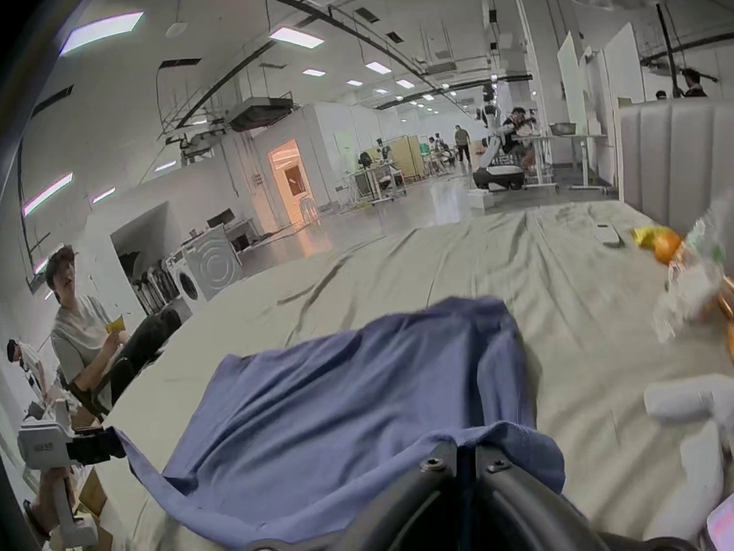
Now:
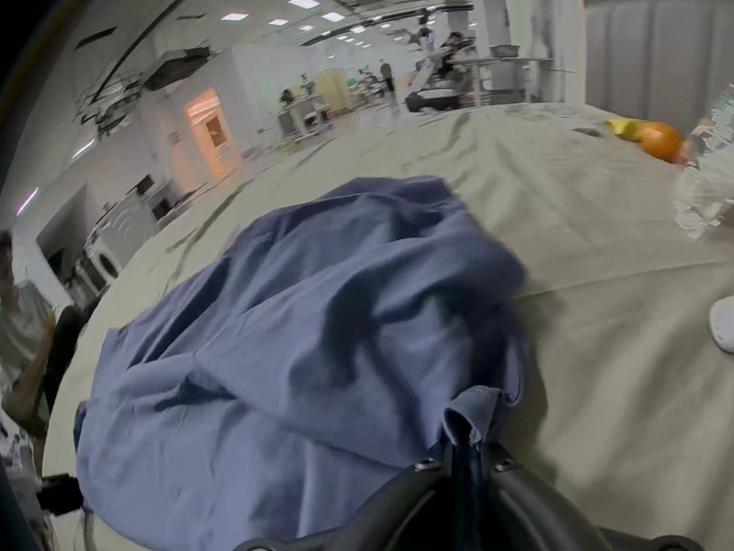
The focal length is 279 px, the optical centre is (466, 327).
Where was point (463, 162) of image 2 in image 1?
[517, 279]
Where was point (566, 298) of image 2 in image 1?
[558, 385]
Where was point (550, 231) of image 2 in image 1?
[561, 342]
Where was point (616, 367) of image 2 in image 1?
[576, 422]
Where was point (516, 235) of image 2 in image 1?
[541, 345]
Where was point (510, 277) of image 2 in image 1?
[527, 373]
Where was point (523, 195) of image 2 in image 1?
[551, 313]
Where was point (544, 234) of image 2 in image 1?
[557, 344]
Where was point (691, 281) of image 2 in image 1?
[645, 374]
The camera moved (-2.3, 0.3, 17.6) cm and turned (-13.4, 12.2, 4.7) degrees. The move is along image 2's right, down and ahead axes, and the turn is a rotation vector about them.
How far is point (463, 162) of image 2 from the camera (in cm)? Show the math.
In image 1: (517, 279)
Lens distortion: too large to triangulate
Estimated depth ≈ 34.6 cm
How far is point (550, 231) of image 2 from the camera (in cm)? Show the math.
In image 1: (561, 342)
Lens distortion: small
Without the rotation = (561, 342) rotated by (13.4, -12.2, -4.7) degrees = (497, 272)
Disparity in x = 497 - 550 = -53 px
Pixels from centre = 497 - 466 = 31 px
Depth = (focal length × move right - pixels from centre × move ahead) / disparity = (279 × (-2.3) - 31 × 17.6) / (-53) = (-641.7 - 545.6) / (-53) = -1187.3 / (-53) = 22.4 cm
